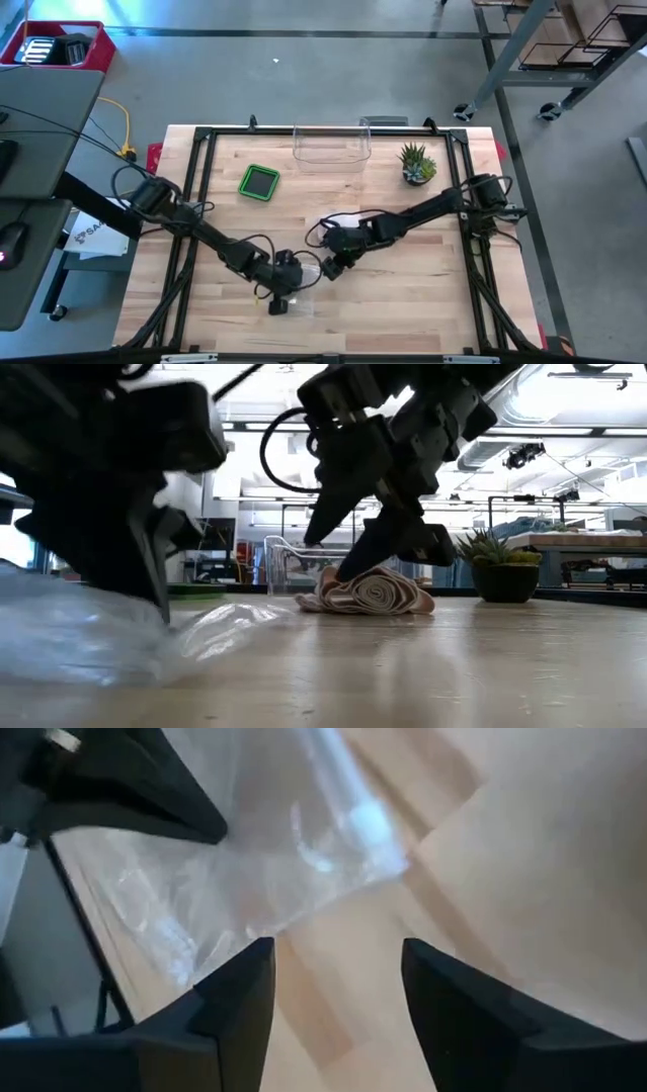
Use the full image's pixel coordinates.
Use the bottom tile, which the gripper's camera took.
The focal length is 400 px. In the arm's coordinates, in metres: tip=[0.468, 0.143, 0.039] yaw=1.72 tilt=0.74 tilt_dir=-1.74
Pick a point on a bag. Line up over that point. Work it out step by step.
Bag: pixel (310, 847)
Going straight down, the gripper lands at: (413, 924)
Offset right in the image ≈ -0.047 m
Offset up in the image ≈ 0.025 m
Image right, in the arm's axes = (cos(yaw), sin(yaw)) = (cos(1.72), sin(1.72)) = (-0.149, 0.989)
Image up, in the arm's axes = (-sin(yaw), cos(yaw)) = (-0.989, -0.149)
Move = offset right × image right + offset up × image up = -0.047 × (-0.149, 0.989) + 0.025 × (-0.989, -0.149) = (-0.018, -0.050) m
Goal = tip + move = (0.468, 0.143) + (-0.018, -0.050) = (0.450, 0.093) m
Length of the move = √((-0.018)² + (-0.050)²) = 0.053 m
Lined up before moving (within 0.02 m)? 0.053 ≥ 0.02, so no
